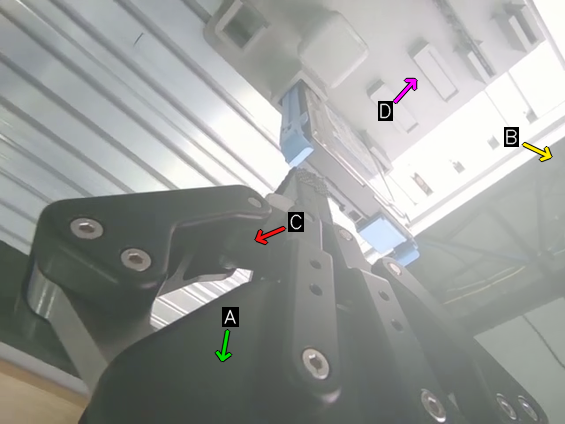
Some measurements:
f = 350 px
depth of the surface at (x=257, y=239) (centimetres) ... 11.1
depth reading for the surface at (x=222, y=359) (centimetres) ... 6.5
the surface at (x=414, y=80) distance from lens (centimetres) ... 31.8
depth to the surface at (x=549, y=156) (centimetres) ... 122.6
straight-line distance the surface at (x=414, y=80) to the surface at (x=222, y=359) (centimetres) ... 32.1
